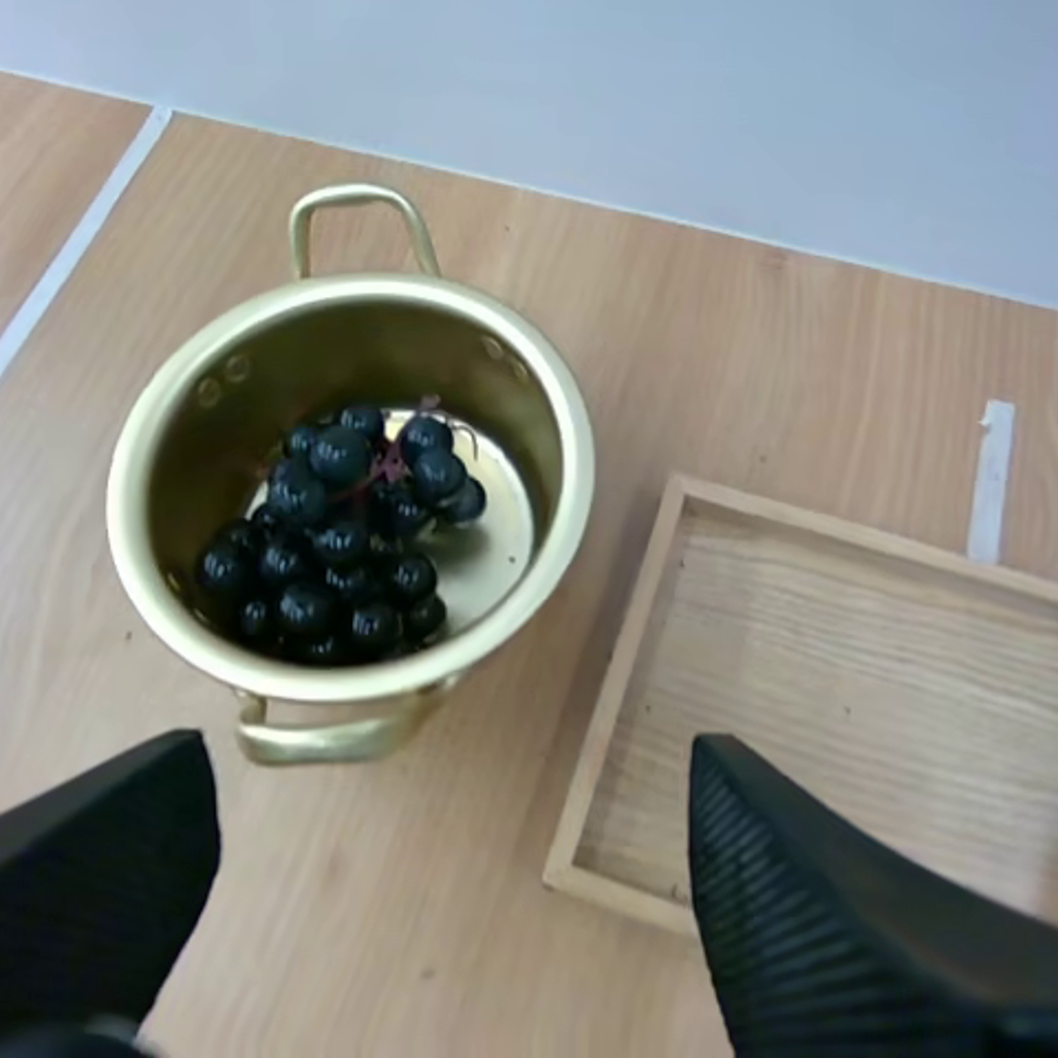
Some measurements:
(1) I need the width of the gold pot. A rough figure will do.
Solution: About 163 millimeters.
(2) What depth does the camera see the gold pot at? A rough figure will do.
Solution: About 336 millimeters.
